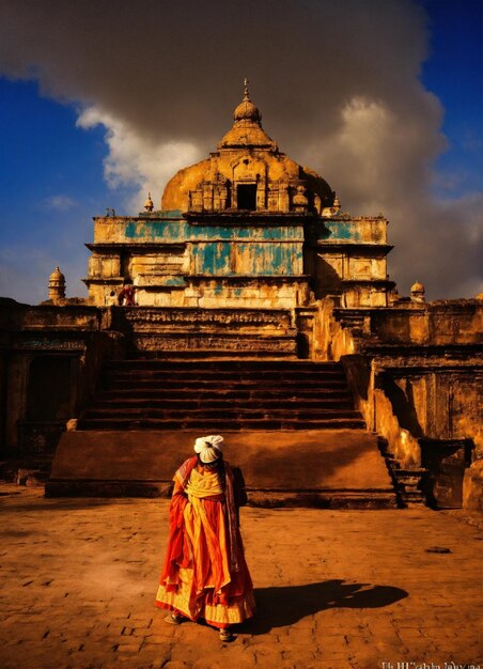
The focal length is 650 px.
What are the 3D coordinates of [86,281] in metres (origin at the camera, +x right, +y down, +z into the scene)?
(-7.07, -2.40, 29.36)

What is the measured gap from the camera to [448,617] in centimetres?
476

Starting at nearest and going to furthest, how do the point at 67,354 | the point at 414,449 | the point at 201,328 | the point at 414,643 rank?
the point at 414,643
the point at 414,449
the point at 67,354
the point at 201,328

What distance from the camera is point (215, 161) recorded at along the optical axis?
3122cm

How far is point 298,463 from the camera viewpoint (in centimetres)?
945

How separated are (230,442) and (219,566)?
534 cm

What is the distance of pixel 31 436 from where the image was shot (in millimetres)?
11703

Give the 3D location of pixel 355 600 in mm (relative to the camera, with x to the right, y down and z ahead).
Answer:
(906, 2115, 5145)

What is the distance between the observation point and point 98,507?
8.50 m

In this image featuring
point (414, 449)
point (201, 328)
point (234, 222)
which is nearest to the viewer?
point (414, 449)

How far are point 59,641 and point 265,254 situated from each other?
23.8m

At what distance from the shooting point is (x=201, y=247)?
27531 millimetres

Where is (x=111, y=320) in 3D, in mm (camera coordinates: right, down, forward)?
(-3313, -368, 16484)

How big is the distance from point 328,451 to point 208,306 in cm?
1735

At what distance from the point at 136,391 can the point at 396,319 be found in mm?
5936

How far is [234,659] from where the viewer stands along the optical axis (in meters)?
4.06

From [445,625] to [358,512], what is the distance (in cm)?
400

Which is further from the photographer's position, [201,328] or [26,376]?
[201,328]

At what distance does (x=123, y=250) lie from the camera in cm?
2975

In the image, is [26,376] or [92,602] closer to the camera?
[92,602]

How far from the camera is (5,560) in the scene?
6.02 m

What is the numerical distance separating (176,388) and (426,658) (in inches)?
334
